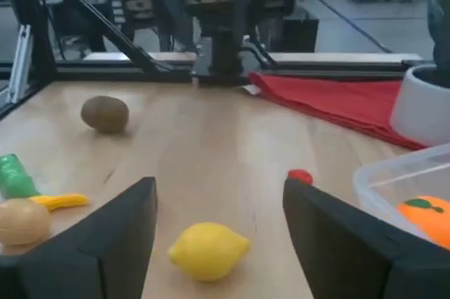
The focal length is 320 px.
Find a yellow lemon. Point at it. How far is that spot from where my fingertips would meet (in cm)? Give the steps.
Where the fingertips would meet: pixel (219, 200), depth ≈ 10.9 cm
Yellow lemon: pixel (209, 248), depth ≈ 23.3 cm
Ahead = object depth − fingertip depth = 23.3 − 10.9 = 12.4 cm
Right of the fingertips ≈ 0.5 cm
Down from the fingertips ≈ 5.6 cm
Distance = √(ahead² + right² + down²) = √(12.4² + 0.5² + 5.6²) = 13.6 cm
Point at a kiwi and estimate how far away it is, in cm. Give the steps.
Position in the image: (104, 114)
Edges: (81, 114), (128, 114)
Size in pixels = 128 − 81 = 47 px
True size ≈ 6.5 cm
Depth = focal length × true size ÷ size in pixels = 320 × 6.5 ÷ 47 = 44.3 cm
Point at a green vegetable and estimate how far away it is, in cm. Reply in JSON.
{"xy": [15, 182], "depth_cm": 33.0}
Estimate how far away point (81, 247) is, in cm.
6.1
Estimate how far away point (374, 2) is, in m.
4.276
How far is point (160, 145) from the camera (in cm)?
42.2
